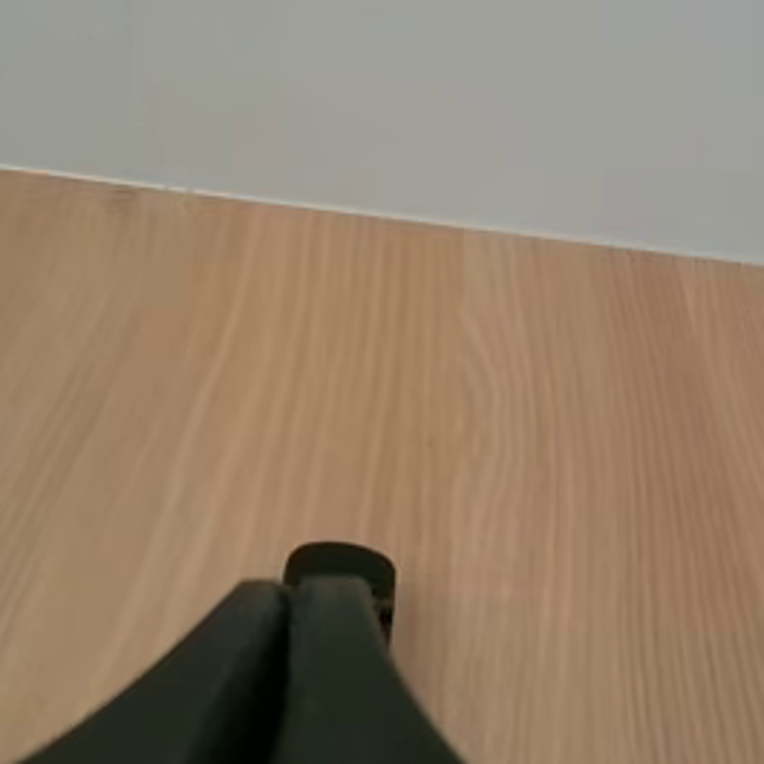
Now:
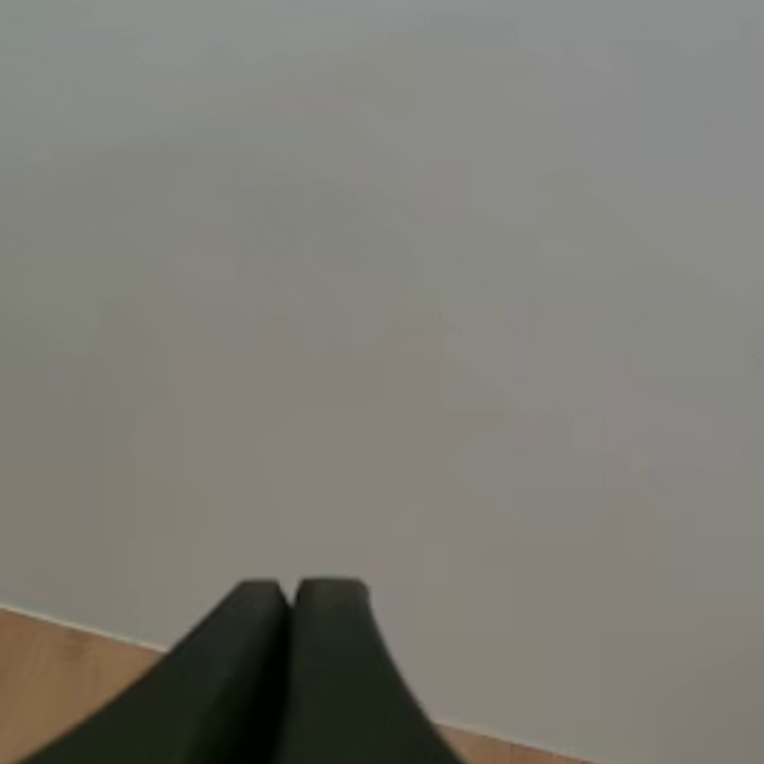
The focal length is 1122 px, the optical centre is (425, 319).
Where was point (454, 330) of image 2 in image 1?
out of view
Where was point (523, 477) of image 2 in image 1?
out of view
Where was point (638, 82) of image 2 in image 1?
out of view
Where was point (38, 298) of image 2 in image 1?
out of view
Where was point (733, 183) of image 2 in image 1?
out of view
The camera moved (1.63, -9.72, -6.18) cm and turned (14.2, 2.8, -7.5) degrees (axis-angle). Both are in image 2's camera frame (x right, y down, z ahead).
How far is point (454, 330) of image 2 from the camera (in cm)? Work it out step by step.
Same point in image 1: out of view, so can't triangulate
Depth: about 42.8 cm
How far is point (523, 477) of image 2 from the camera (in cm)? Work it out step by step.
Same point in image 1: out of view, so can't triangulate
Depth: about 44.9 cm
